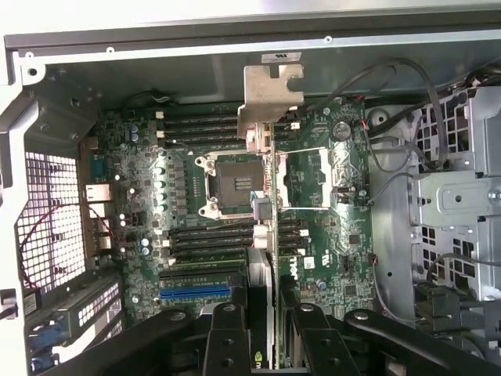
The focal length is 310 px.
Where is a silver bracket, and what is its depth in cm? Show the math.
Position in the image: (449, 199)
Opposite edges: (455, 171), (455, 225)
Apparent size = 225 - 171 = 54 px
True size ≈ 4.8 cm
Distance from the camera = focal length × true size / apparent size = 310 × 4.8 / 54 = 27.6 cm
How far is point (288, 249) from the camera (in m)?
0.338
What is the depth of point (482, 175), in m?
0.279
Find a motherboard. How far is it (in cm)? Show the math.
Position in the image: (186, 205)
Opposite edges: (106, 218), (368, 207)
Apparent size = √((368 - 106)² + (218 - 207)²) = 262 px
True size ≈ 29.0 cm
Distance from the camera = focal length × true size / apparent size = 310 × 29.0 / 262 = 34.3 cm
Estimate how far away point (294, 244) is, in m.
0.340
